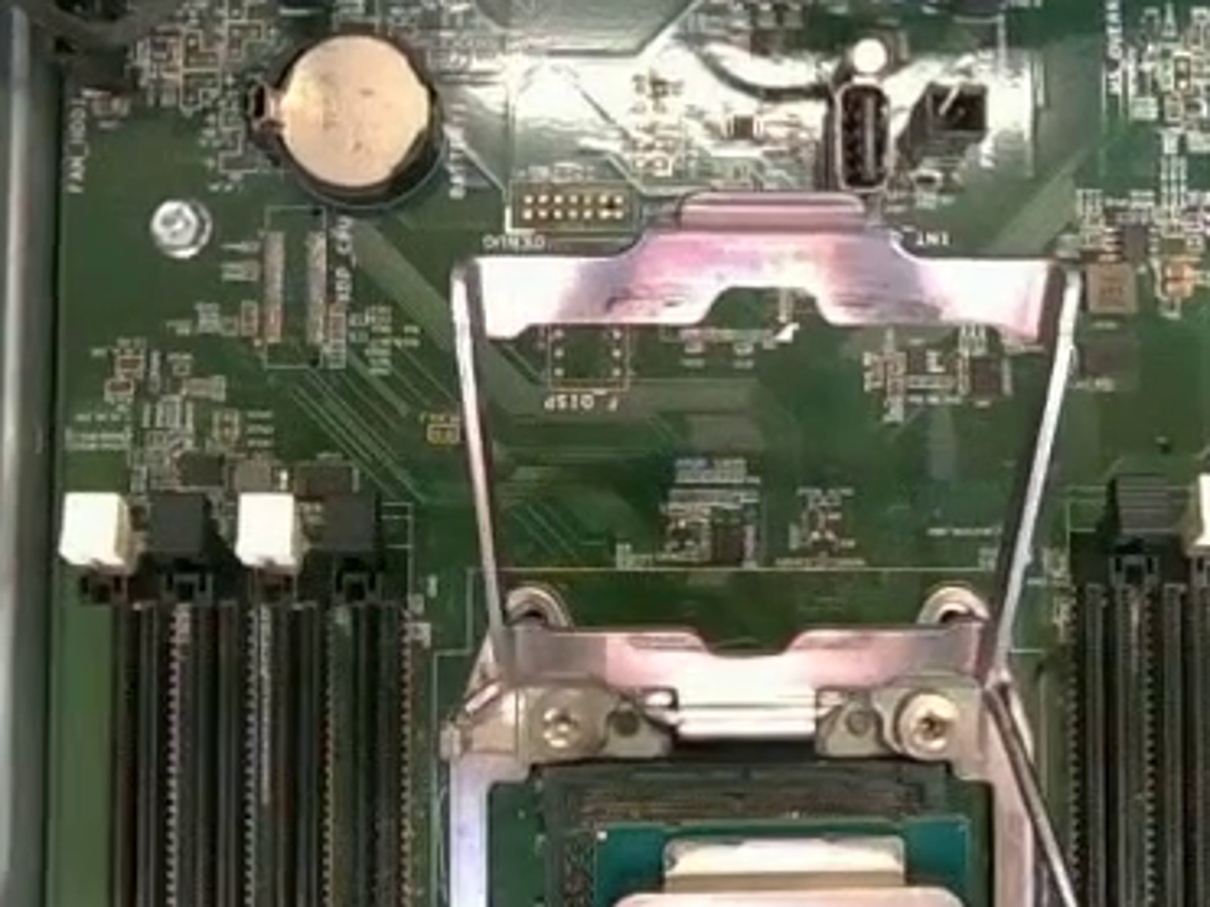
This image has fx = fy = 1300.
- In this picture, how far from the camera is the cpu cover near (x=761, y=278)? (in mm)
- 125mm
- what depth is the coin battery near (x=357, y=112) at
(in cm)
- 16.6cm
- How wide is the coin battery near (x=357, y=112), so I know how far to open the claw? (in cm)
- 2.4cm
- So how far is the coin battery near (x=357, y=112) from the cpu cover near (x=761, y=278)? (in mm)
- 70mm
